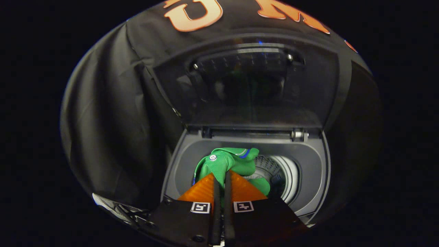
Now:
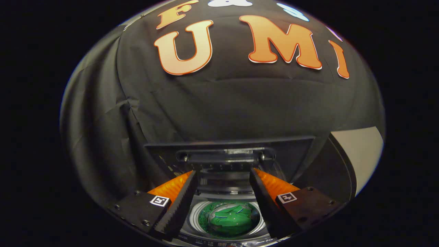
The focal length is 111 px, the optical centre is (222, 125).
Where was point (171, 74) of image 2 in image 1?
[185, 31]
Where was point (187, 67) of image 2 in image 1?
[200, 23]
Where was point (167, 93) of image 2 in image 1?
[182, 47]
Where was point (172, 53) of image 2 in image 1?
[183, 17]
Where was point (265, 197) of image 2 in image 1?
on the gripper
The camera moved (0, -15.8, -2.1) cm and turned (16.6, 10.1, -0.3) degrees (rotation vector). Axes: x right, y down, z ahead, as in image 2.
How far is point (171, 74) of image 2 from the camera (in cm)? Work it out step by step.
Same point in image 1: (185, 31)
Lens distortion: too large to triangulate
Depth ≈ 43.5 cm
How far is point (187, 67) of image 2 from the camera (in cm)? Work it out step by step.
Same point in image 1: (200, 23)
Lens distortion: too large to triangulate
Depth ≈ 40.2 cm
